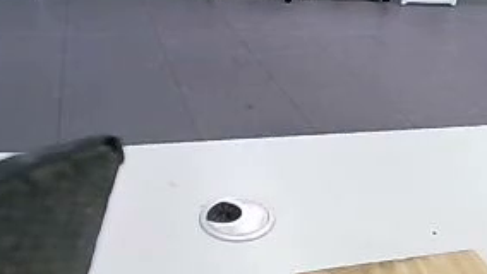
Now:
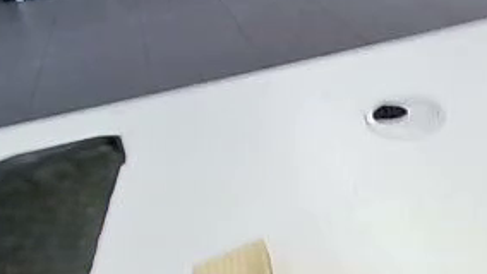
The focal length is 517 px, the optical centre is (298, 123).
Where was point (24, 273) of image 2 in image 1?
on the gripper
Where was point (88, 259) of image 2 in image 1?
on the gripper
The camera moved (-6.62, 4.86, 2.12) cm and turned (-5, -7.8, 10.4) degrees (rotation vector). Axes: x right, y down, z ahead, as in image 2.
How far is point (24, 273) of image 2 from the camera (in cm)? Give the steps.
Same point in image 1: it moves with the camera, so can't triangulate
Depth ≈ 6.8 cm
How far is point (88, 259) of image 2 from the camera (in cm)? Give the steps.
Same point in image 1: it moves with the camera, so can't triangulate
Depth ≈ 8.7 cm
